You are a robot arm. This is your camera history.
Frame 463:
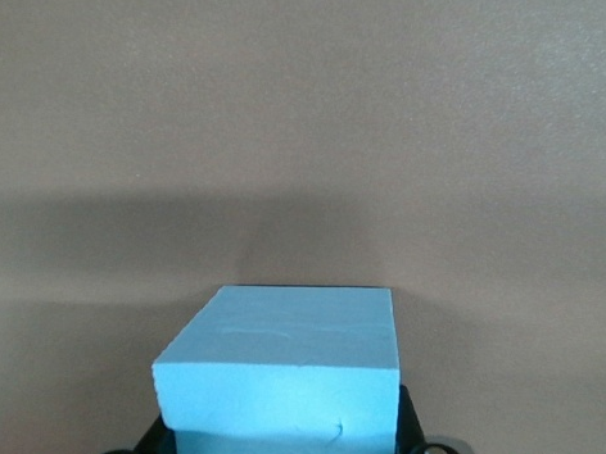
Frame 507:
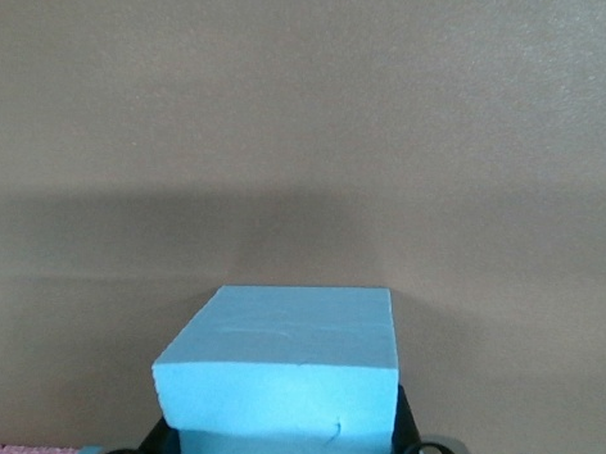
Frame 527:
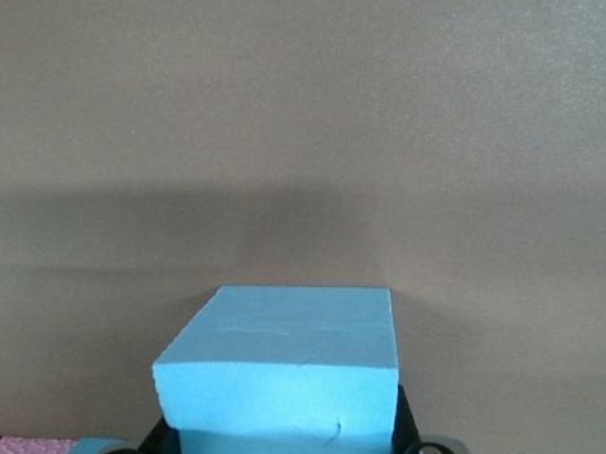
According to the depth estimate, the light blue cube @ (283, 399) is 4.8 inches from the camera.
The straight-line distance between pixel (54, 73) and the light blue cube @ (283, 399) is 5.4 inches.
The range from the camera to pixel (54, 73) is 6.9 inches.
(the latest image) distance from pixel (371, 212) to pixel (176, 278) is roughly 2.9 inches
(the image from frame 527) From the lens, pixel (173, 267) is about 7.2 inches away.
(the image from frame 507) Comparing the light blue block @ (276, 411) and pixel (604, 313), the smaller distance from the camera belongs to the light blue block @ (276, 411).
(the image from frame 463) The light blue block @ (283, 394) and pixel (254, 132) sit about 3.6 inches from each other.
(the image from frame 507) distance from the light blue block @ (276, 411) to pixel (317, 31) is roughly 4.6 inches
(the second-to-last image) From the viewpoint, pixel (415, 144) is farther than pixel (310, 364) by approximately 1.8 inches.
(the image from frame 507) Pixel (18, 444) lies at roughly 8.1 inches from the camera.
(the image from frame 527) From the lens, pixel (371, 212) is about 6.7 inches away.
